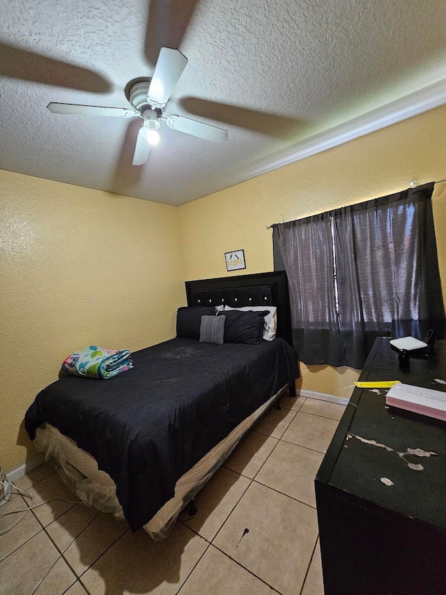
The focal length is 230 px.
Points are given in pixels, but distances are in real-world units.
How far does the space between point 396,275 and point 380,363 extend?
3.13 feet

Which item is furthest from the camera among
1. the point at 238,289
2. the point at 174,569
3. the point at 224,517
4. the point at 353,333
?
the point at 238,289

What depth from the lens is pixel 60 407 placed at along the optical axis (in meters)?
1.60

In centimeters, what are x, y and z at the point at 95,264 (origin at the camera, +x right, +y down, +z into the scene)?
(-135, -35, 239)

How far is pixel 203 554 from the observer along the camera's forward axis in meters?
1.17

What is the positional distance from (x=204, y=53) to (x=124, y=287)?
213cm

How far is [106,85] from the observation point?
1.28 m

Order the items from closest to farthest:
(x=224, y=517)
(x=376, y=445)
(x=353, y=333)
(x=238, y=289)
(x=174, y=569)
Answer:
(x=376, y=445) → (x=174, y=569) → (x=224, y=517) → (x=353, y=333) → (x=238, y=289)

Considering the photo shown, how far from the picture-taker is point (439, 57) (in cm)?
132

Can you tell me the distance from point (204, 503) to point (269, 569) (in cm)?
50

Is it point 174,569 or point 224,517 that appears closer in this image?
point 174,569

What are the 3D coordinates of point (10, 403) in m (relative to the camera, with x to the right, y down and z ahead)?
(-1.73, 0.86, 1.84)

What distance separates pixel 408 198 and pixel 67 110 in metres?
2.29

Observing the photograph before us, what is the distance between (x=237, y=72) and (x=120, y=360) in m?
2.17

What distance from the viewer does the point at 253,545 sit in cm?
119

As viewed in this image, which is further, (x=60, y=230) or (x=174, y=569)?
(x=60, y=230)

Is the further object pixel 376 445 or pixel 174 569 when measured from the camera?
pixel 174 569

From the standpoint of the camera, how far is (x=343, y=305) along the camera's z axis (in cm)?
210

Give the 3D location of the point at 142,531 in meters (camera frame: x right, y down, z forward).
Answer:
(-0.47, 1.37, 1.32)

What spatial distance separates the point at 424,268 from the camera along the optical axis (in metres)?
1.71

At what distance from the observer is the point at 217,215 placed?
9.59ft

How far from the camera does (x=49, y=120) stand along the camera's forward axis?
143cm

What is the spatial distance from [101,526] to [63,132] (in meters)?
2.55
